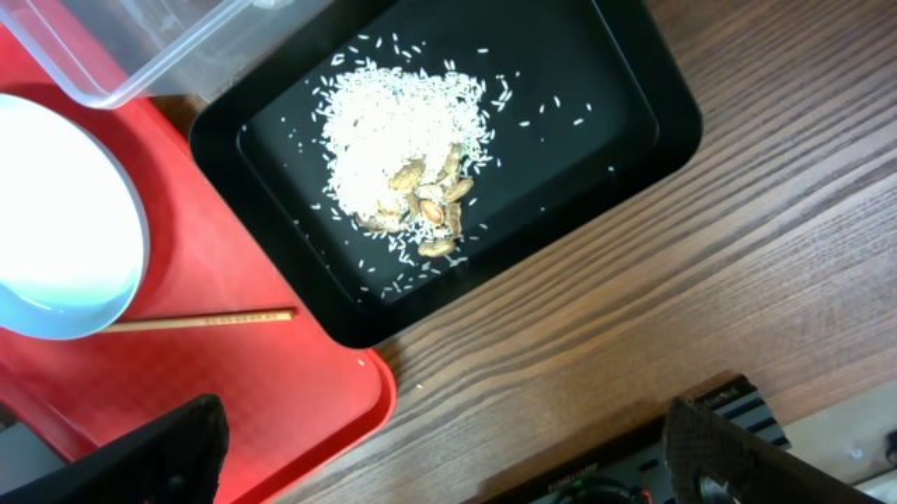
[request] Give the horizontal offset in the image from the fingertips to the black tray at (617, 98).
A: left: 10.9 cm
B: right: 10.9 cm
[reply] B
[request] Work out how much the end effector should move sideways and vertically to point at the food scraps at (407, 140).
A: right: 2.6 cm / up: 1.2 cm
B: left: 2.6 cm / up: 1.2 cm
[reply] B
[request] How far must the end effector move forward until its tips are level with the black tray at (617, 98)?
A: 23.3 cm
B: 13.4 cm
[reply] A
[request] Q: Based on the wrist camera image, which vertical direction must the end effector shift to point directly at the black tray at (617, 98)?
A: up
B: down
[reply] A
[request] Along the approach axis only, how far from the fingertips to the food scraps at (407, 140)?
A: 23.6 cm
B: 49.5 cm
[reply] A
